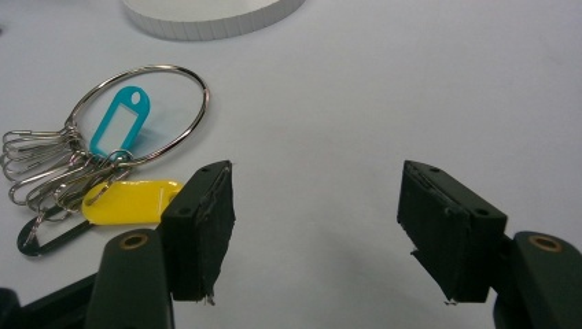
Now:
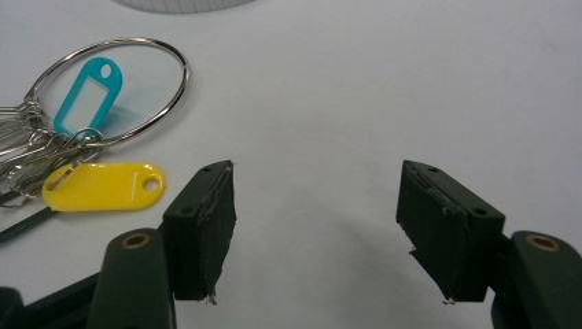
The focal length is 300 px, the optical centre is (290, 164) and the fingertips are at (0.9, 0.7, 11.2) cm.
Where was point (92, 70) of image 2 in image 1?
[124, 97]
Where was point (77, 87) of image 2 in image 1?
[110, 112]
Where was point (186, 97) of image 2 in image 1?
[206, 118]
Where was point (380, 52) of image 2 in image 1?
[387, 69]
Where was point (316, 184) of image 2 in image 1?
[323, 196]
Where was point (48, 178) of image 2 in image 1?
[87, 195]
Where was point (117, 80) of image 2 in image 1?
[145, 105]
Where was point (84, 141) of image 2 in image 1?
[116, 161]
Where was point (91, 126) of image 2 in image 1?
[122, 148]
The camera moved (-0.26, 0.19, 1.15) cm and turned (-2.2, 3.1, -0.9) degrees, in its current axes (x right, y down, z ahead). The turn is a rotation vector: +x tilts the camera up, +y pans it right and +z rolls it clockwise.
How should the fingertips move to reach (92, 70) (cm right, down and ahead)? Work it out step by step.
Same point in image 1: (124, 97)
Lens distortion: small
With the camera's turn undone = (124, 97) rotated by (2.2, -3.1, 0.9) degrees = (102, 80)
Shift in x = 102 − 92 = 10 px
Pixels from centre = 102 − 290 = -188 px
Depth = (focal length × move right − pixels from centre × move ahead) / shift = (300 × (-0.26) − (-188) × 1.15) / 10 = (-78 − (-216.2)) / 10 = 138.2 / 10 = 13.8 cm
Right of the camera = (x − centre x) × depth / focal length = (92 − 290) × 13.8 / 300 = -9.1 cm
Down from the camera = (y − centre y) × depth / focal length = (70 − 164) × 13.8 / 300 = -4.3 cm
Offset = (right, down, depth) − fingertips = (-9.1, -4.3, 13.8) − (0.9, 0.7, 11.2) = (-10.0, -5.0, 2.6) cm
Between the fingers? no
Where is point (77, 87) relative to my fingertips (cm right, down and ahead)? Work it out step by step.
Same point in image 1: (110, 112)
Lens distortion: small
With the camera's turn undone = (110, 112) rotated by (2.2, -3.1, 0.9) degrees = (87, 95)
Shift in x = 87 − 77 = 10 px
Pixels from centre = 87 − 290 = -203 px
Depth = (focal length × move right − pixels from centre × move ahead) / shift = (300 × (-0.26) − (-203) × 1.15) / 10 = (-78 − (-233.45)) / 10 = 155.45 / 10 = 15.5 cm
Right of the camera = (x − centre x) × depth / focal length = (77 − 290) × 15.5 / 300 = -11.0 cm
Down from the camera = (y − centre y) × depth / focal length = (87 − 164) × 15.5 / 300 = -4.0 cm
Offset = (right, down, depth) − fingertips = (-11.0, -4.0, 15.5) − (0.9, 0.7, 11.2) = (-11.9, -4.7, 4.3) cm
Between the fingers? no
